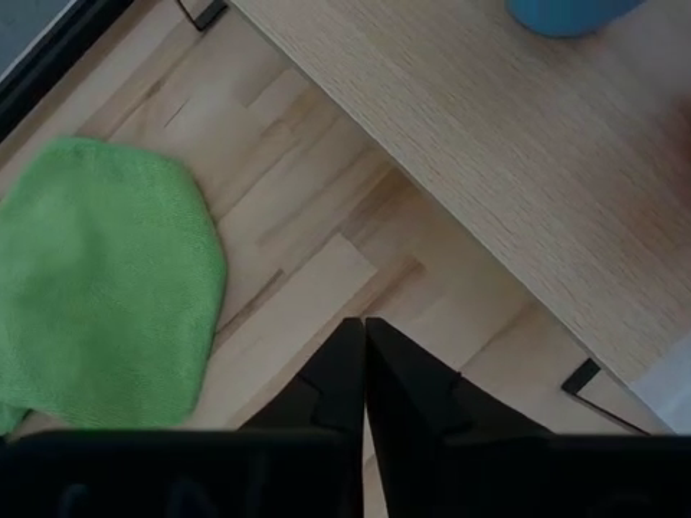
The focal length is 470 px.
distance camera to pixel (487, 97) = 205 mm.
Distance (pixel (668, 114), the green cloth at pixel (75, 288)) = 371 mm.
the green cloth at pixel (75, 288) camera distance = 334 mm.
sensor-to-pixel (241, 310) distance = 351 mm.
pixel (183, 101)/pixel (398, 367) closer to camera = Pixel (398, 367).
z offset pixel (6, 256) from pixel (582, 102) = 129 mm.
